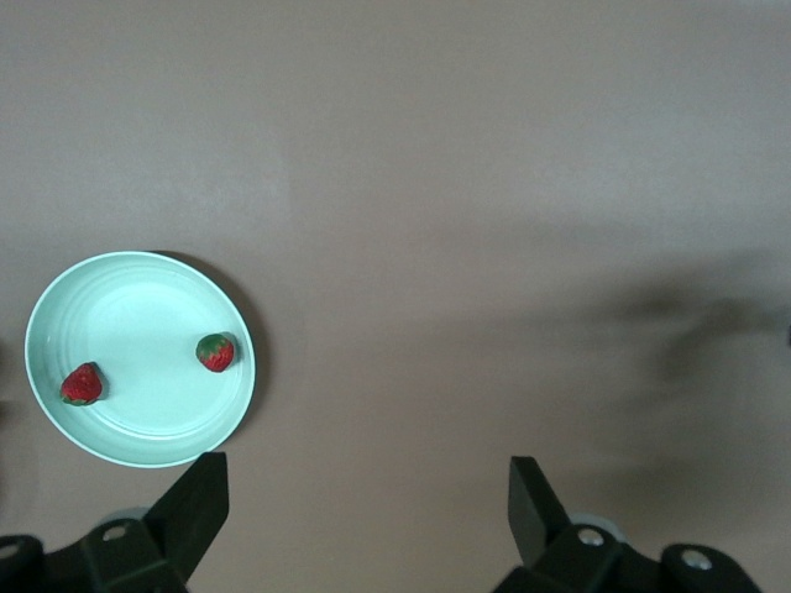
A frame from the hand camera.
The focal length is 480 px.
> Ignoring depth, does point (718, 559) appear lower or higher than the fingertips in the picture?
lower
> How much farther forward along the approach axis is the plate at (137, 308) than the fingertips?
~26.5 cm
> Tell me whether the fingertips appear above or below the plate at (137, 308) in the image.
below
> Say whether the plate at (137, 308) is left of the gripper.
yes
